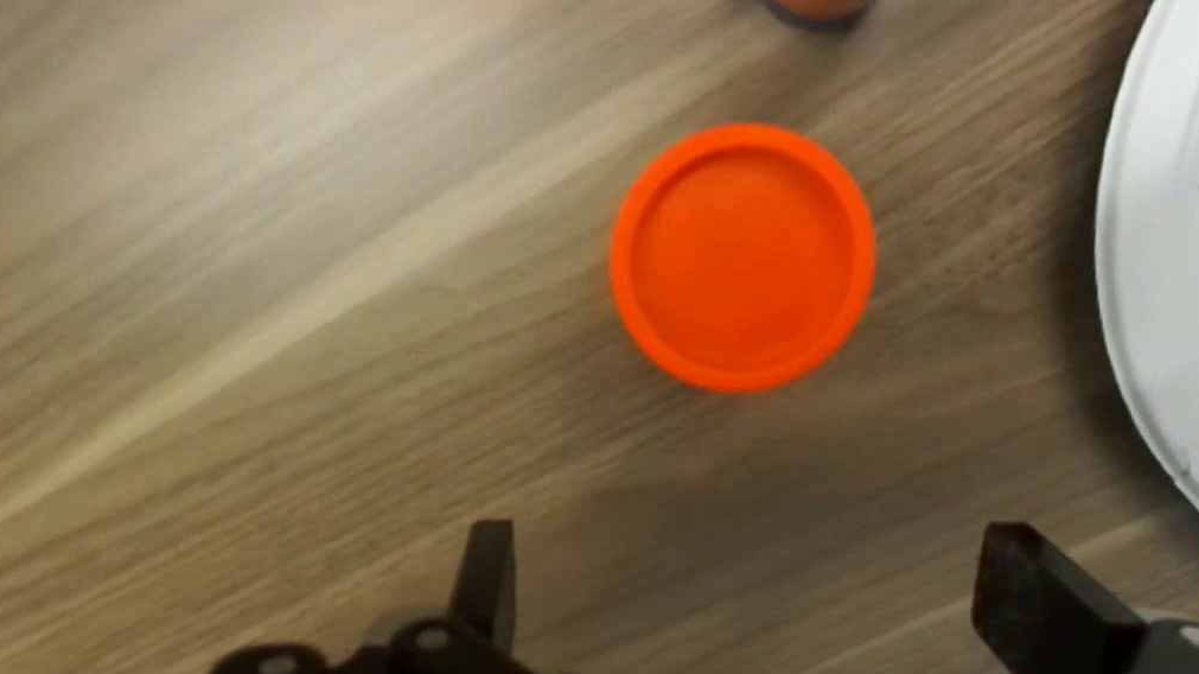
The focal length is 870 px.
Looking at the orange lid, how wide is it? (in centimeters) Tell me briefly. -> I'd put it at 5.0 cm.
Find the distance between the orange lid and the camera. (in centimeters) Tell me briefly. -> The camera is 17.0 cm from the orange lid.
